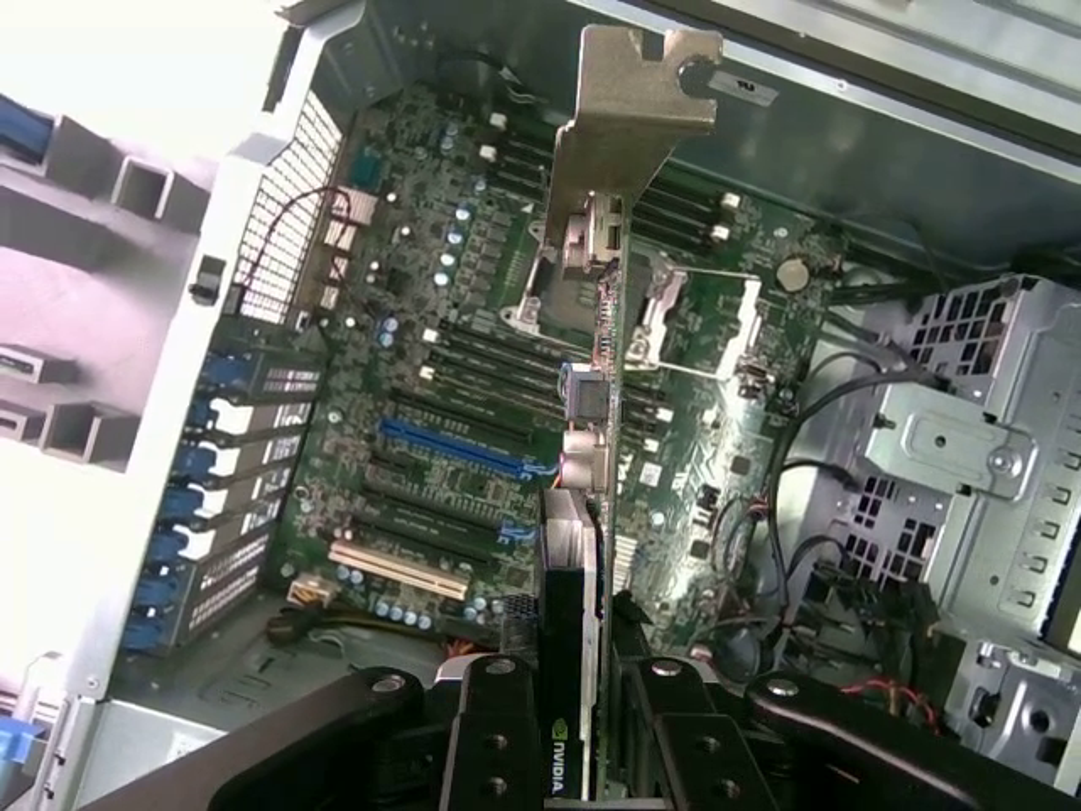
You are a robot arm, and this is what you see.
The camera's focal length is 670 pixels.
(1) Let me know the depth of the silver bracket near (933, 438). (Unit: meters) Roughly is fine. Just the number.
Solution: 0.34
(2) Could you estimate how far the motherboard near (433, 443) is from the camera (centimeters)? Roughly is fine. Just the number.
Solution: 41
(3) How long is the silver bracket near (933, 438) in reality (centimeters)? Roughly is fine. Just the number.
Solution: 8
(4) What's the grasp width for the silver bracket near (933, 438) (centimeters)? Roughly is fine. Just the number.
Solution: 5
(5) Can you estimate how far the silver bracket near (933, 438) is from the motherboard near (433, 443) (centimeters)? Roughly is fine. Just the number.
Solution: 28
